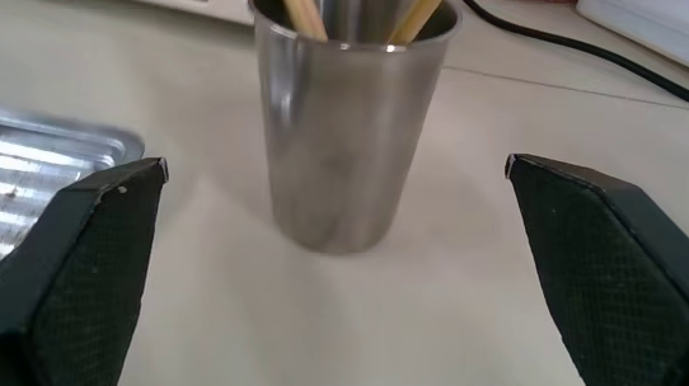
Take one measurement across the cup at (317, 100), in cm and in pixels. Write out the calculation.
Physical size ≈ 5.7 cm
Edges: (259, 81), (419, 135)
Apparent size = √((419 − 259)² + (135 − 81)²) = 169 px
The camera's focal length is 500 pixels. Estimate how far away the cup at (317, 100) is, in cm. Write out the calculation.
Depth = focal length × physical size ÷ apparent size = 500 × 5.7 ÷ 169 = 16.9 cm
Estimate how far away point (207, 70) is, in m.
0.317
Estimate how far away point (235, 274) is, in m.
0.182
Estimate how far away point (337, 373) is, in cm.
15.1
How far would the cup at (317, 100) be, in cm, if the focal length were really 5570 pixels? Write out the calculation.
Depth = focal length × physical size ÷ apparent size = 5570 × 5.7 ÷ 169 = 187.9 cm
